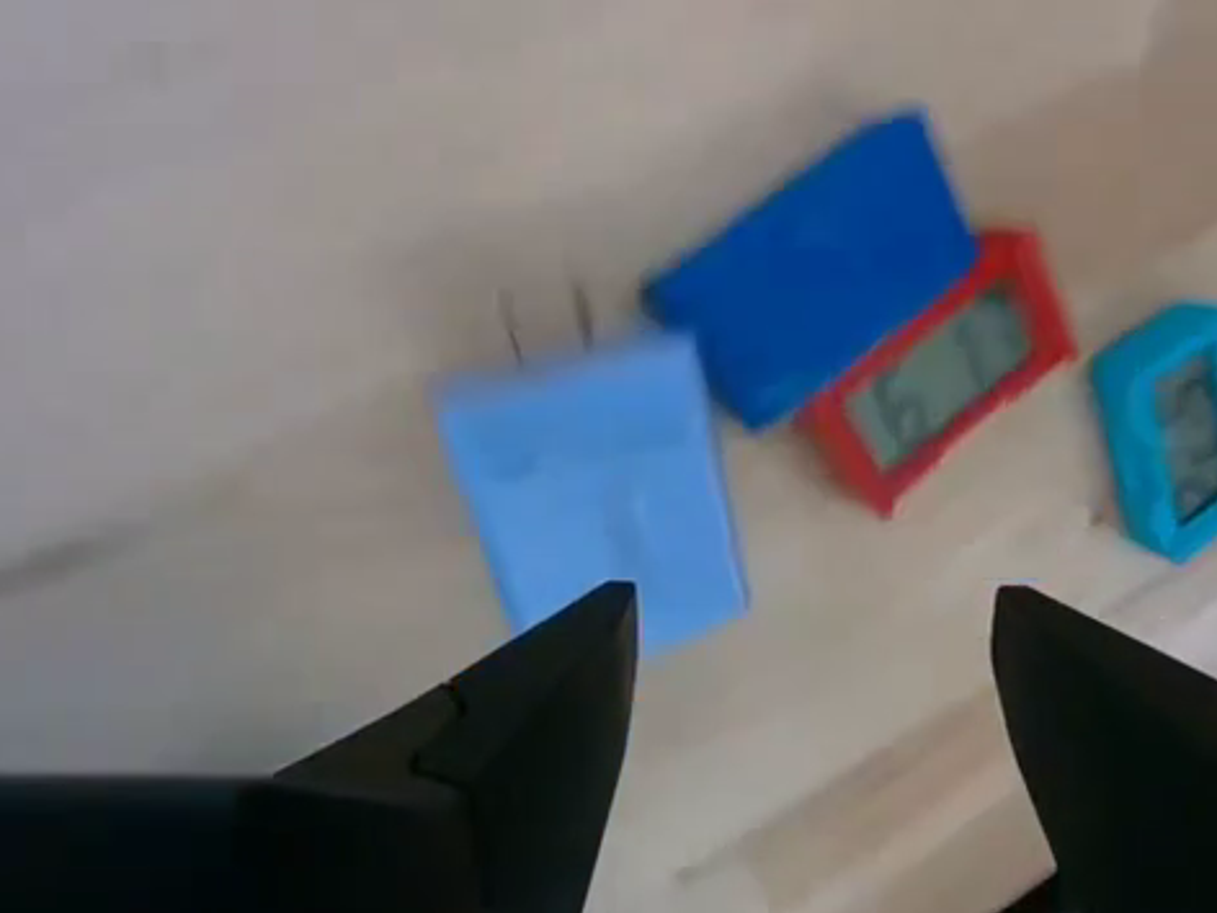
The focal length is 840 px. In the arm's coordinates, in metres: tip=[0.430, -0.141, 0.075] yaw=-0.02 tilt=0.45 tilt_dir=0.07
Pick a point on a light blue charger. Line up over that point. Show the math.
Light blue charger: pixel (596, 488)
Where the gripper would land: (674, 504)
Gap right in the picture ≈ -0.014 m
Gap up in the picture ≈ 0.005 m
Picture right, in the arm's axes = (cos(yaw), sin(yaw)) = (cos(-0.02), sin(-0.02)) = (1.000, -0.020)
Picture up, in the arm's axes = (-sin(yaw), cos(yaw)) = (0.020, 1.000)
Move = gap right × picture right + gap up × picture up = -0.014 × (1.000, -0.020) + 0.005 × (0.020, 1.000) = (-0.014, 0.005) m
New position = tip + move = (0.430, -0.141) + (-0.014, 0.005) = (0.416, -0.136) m
Distance to move = √((-0.014)² + 0.005²) = 0.015 m
Lined up already (within 0.02 m)? 0.015 < 0.02, so yes
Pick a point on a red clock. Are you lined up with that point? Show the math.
Red clock: pixel (937, 375)
Where the gripper would land: (674, 504)
Gap right in the picture ≈ 0.068 m
Gap up in the picture ≈ 0.015 m
Picture right, in the arm's axes = (cos(yaw), sin(yaw)) = (cos(-0.02), sin(-0.02)) = (1.000, -0.020)
Picture up, in the arm's axes = (-sin(yaw), cos(yaw)) = (0.020, 1.000)
Move = gap right × picture right + gap up × picture up = 0.068 × (1.000, -0.020) + 0.015 × (0.020, 1.000) = (0.068, 0.014) m
New position = tip + move = (0.430, -0.141) + (0.068, 0.014) = (0.498, -0.127) m
Distance to move = √(0.068² + 0.014²) = 0.069 m
Lined up (within 0.02 m)? 0.069 ≥ 0.02, so no
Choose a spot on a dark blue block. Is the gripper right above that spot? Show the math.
Dark blue block: pixel (821, 256)
Where the gripper would land: (674, 504)
Gap right in the picture ≈ 0.035 m
Gap up in the picture ≈ 0.042 m
Picture right, in the arm's axes = (cos(yaw), sin(yaw)) = (cos(-0.02), sin(-0.02)) = (1.000, -0.020)
Picture up, in the arm's axes = (-sin(yaw), cos(yaw)) = (0.020, 1.000)
Move = gap right × picture right + gap up × picture up = 0.035 × (1.000, -0.020) + 0.042 × (0.020, 1.000) = (0.036, 0.041) m
New position = tip + move = (0.430, -0.141) + (0.036, 0.041) = (0.466, -0.100) m
Distance to move = √(0.036² + 0.041²) = 0.055 m
Lined up (within 0.02 m)? 0.055 ≥ 0.02, so no
